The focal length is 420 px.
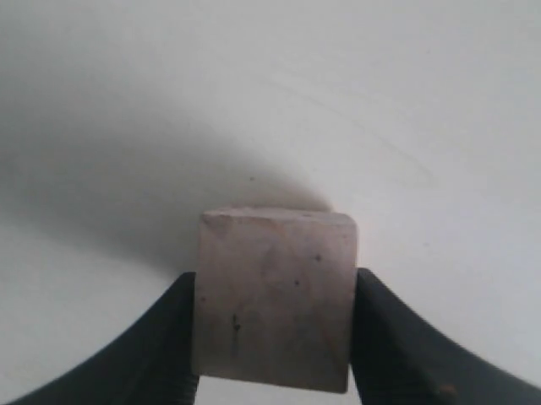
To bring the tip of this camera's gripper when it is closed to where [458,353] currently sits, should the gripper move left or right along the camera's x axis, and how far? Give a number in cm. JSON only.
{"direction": "right", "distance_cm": 3.2}

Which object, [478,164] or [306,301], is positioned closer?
[306,301]

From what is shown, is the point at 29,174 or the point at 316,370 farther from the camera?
the point at 29,174

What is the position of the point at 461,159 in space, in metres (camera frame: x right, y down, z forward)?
(0.064, -0.009, 0.139)

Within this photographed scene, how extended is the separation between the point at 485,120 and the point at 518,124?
1.0cm

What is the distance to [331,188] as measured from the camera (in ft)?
0.47

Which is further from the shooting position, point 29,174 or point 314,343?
point 29,174

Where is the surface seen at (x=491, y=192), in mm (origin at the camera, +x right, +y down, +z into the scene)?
(73, 2, 139)

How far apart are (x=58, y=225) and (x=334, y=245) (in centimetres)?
10.8

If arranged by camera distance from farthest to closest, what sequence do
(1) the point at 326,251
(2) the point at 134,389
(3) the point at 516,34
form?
(3) the point at 516,34, (1) the point at 326,251, (2) the point at 134,389

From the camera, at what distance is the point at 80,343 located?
0.15 m

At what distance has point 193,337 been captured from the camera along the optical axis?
0.331ft

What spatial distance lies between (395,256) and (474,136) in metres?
0.05

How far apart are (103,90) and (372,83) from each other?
0.313 ft

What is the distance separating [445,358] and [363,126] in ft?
0.28

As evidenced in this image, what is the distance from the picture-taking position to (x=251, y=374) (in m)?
0.10

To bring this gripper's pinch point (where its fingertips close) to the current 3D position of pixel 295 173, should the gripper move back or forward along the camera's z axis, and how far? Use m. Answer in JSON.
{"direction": "forward", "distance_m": 0.025}

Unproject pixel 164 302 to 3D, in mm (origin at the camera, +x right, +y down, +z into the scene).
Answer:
(-24, 27, 97)

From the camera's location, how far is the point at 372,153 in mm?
142

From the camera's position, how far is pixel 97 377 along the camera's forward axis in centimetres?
6.9

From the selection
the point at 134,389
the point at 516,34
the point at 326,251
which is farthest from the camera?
the point at 516,34

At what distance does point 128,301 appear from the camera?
15.1 centimetres

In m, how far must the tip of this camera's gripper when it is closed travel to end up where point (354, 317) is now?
0.02

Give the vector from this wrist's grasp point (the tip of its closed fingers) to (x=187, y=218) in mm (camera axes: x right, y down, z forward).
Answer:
(-31, -22, 29)

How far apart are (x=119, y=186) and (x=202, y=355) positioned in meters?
0.07

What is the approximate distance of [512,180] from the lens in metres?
0.14

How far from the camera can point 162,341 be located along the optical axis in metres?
0.08
